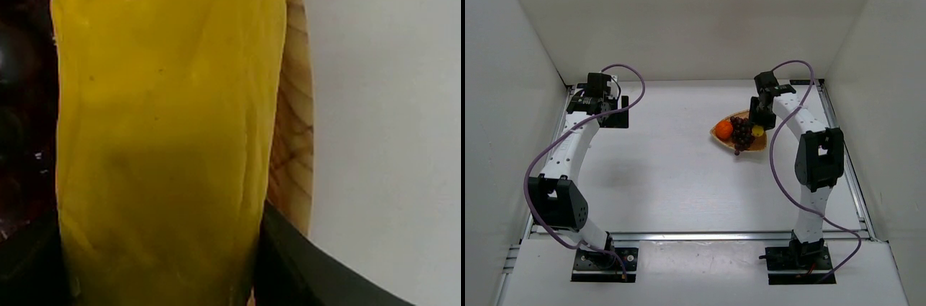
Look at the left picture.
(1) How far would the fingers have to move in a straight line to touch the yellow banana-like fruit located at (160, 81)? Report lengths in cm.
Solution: 5.9
